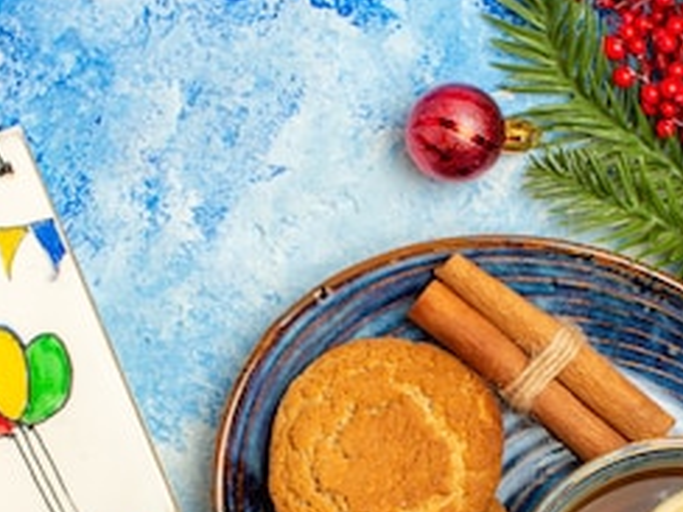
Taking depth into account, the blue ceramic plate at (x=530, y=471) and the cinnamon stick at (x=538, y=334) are 4.3 centimetres apart.
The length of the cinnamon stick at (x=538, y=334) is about 8.0 centimetres.
